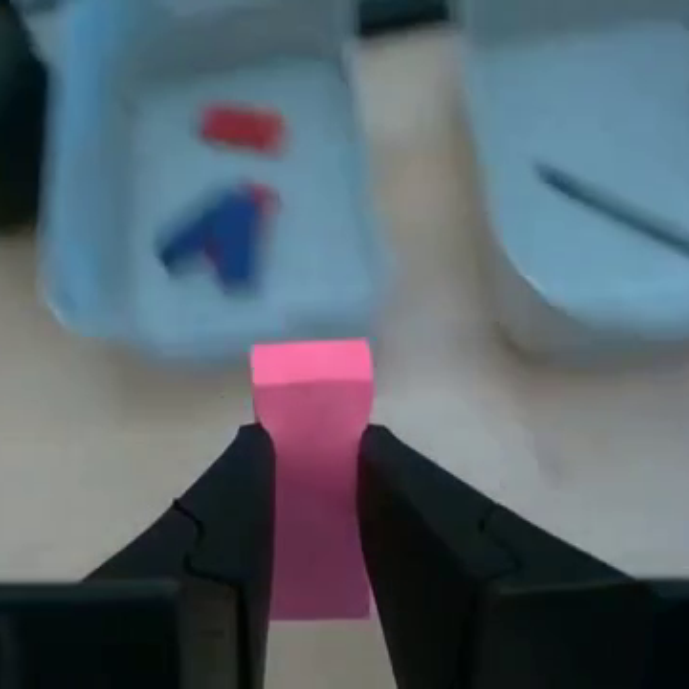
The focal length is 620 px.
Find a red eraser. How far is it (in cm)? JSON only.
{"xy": [240, 131], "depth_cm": 34.6}
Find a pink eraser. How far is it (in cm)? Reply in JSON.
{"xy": [314, 460], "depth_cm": 10.1}
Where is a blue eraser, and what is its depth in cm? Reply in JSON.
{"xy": [221, 228], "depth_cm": 33.1}
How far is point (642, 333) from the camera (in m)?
0.24
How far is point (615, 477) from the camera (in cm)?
26.4
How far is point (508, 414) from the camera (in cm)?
28.0
